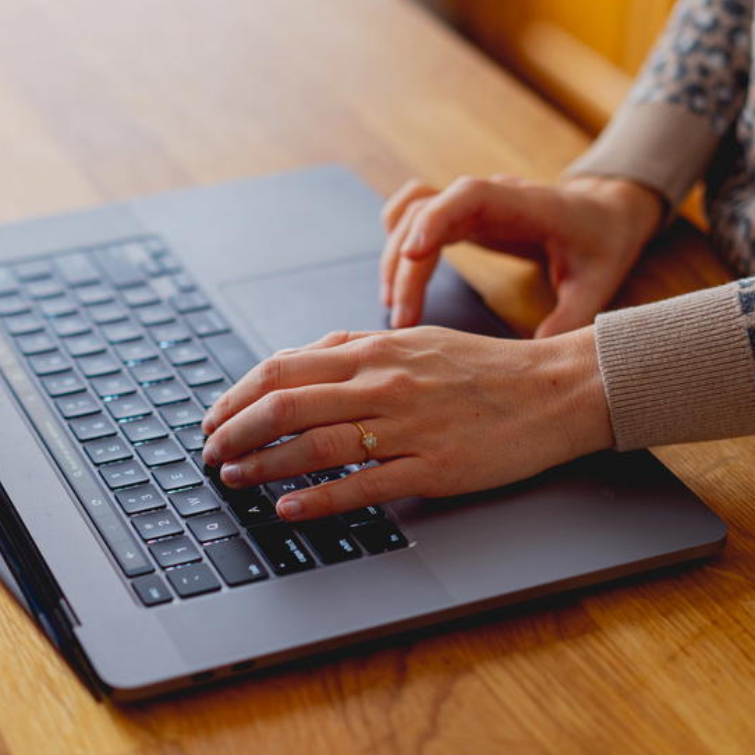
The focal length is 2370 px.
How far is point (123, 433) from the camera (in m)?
0.928
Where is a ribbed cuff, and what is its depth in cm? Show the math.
Position in the image: (679, 371)
Endpoints: (599, 372), (752, 369)
Size in the image = sqrt((752 - 599)^2 + (372 - 369)^2) = 153 px
Real size: about 5.8 cm
Distance from the camera = focal length * real size / size in the image = 2370 * 5.8 / 153 = 89.8 cm
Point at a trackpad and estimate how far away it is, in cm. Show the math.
Position in the image: (347, 304)
Endpoints: (227, 301), (509, 329)
Size in the image = sqrt((509 - 227)^2 + (329 - 301)^2) = 283 px
Real size: about 12.3 cm
Distance from the camera = focal length * real size / size in the image = 2370 * 12.3 / 283 = 103.0 cm
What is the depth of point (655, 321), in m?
0.912
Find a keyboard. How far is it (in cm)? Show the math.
Position in the image: (146, 417)
Endpoints: (21, 262), (280, 576)
Size in the image = sqrt((280 - 21)^2 + (576 - 262)^2) = 407 px
Real size: about 16.3 cm
Distance from the camera = focal length * real size / size in the image = 2370 * 16.3 / 407 = 94.9 cm
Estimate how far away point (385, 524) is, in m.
0.874
